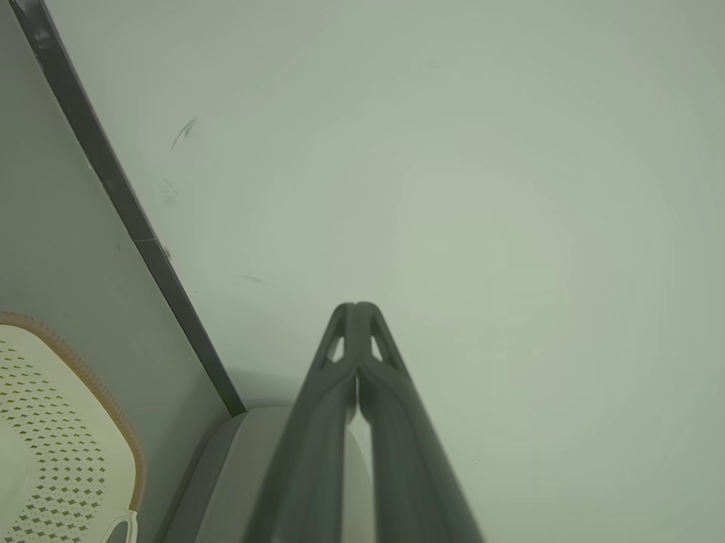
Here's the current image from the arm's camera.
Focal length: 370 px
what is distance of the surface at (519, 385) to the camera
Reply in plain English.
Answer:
71.4 cm, roughly.
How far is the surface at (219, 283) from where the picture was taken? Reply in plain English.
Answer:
Depth: 67.5 cm.
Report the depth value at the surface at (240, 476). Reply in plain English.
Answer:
Close to 64.1 cm.
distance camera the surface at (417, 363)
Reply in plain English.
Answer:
Approximately 72.1 cm.
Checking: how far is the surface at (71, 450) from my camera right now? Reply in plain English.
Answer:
41.7 cm, roughly.
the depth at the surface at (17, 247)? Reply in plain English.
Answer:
Looks like 44.4 cm.
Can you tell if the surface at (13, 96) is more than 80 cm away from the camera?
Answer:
no
